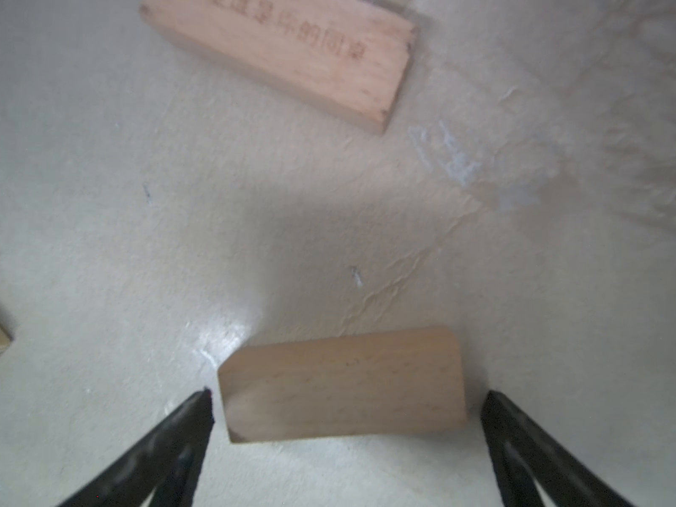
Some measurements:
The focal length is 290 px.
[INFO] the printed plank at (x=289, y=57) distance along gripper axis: 2.9 centimetres
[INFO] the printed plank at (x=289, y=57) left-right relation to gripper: left
